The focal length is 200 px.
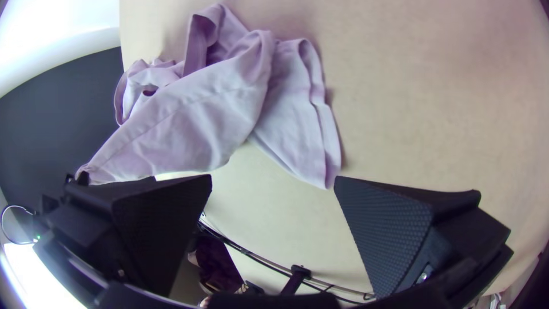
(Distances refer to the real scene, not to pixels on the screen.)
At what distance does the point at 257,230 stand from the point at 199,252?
183.6 centimetres

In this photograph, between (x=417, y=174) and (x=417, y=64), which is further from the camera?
(x=417, y=174)

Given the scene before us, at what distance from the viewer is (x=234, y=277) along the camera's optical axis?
5.001 feet

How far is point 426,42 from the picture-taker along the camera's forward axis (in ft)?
0.382

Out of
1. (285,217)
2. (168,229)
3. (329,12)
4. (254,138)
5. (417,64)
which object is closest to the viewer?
(168,229)

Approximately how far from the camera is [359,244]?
2.91 inches

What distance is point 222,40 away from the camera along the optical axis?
8.61 inches

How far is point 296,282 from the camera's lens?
0.319 metres

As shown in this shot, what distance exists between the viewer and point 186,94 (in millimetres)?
176

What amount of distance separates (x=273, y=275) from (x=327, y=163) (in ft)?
1.422

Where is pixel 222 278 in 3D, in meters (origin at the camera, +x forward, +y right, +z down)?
(1.507, -0.514, 1.488)

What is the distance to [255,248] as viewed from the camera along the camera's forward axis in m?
0.409

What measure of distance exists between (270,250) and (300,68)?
37.3 centimetres

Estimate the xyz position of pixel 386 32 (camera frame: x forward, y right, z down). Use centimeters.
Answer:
(13.3, 9.8, -8.5)

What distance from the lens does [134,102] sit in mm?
253

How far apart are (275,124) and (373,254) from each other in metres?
0.187

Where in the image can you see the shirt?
[188, 120]

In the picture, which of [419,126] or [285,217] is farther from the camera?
[285,217]
